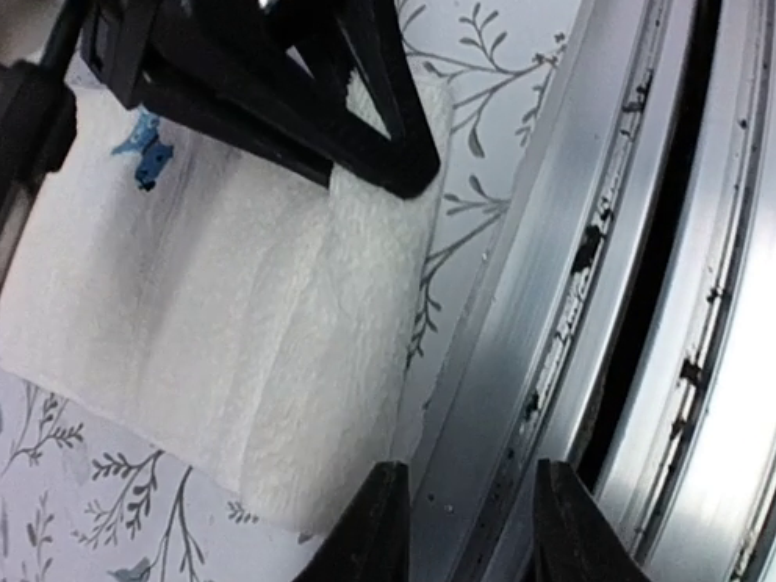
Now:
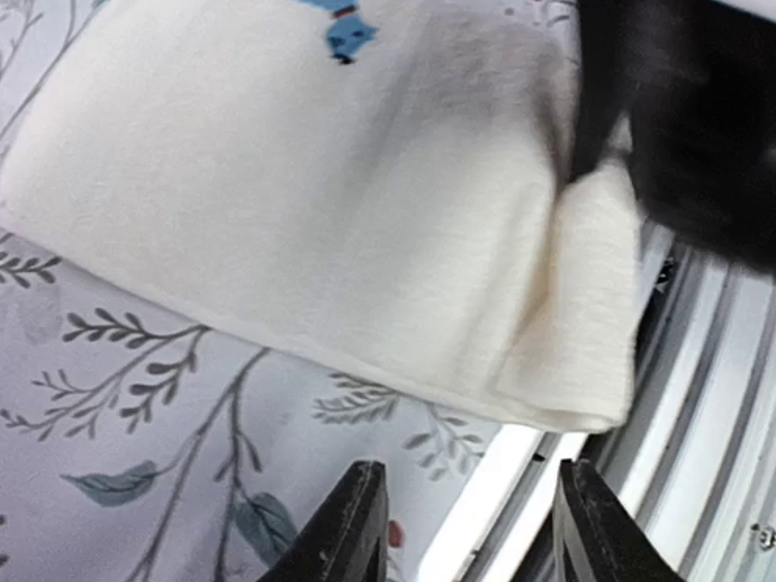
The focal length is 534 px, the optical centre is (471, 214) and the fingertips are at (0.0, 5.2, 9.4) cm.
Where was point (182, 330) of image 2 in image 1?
[145, 459]
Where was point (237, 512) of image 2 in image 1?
out of view
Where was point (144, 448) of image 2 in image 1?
[141, 549]
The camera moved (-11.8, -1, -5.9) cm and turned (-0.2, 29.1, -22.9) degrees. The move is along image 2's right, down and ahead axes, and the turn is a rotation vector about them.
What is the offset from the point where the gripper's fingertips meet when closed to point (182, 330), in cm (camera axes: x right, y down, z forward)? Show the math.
Match in image 1: (145, 459)
Lens distortion: too large to triangulate
Estimated depth ≈ 12.9 cm
Right of the camera ≈ -7.9 cm
Down from the camera ≈ 3.2 cm
From the fingertips = (right, down, depth) − fingertips = (-7.9, 3.2, 12.9) − (0.0, 5.2, 9.4) = (-7.9, -2.0, 3.5) cm
Between the fingers? no
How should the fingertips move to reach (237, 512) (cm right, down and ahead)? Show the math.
Match in image 1: out of view, so can't triangulate
Estimated depth ≈ 11.7 cm
Right of the camera ≈ -6.2 cm
Down from the camera ≈ 7.9 cm
From the fingertips = (right, down, depth) − fingertips = (-6.2, 7.9, 11.7) − (0.0, 5.2, 9.4) = (-6.2, 2.7, 2.3) cm
Between the fingers? no
